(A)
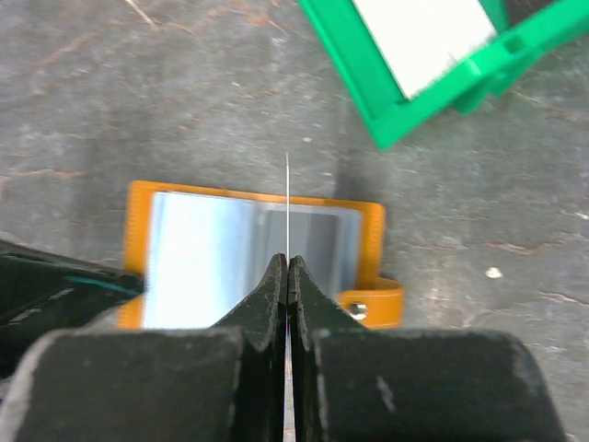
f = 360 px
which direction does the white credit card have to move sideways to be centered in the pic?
left
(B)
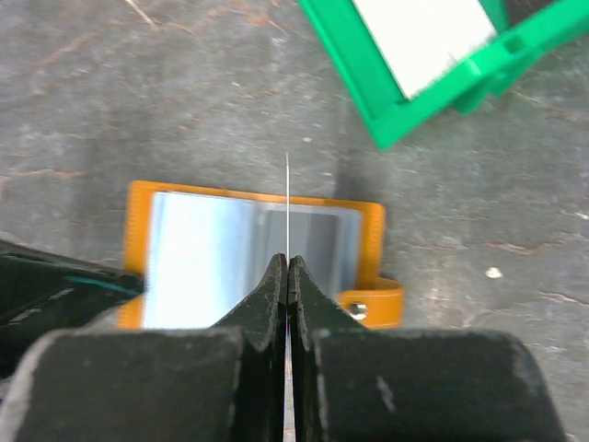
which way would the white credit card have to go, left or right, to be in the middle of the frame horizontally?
left
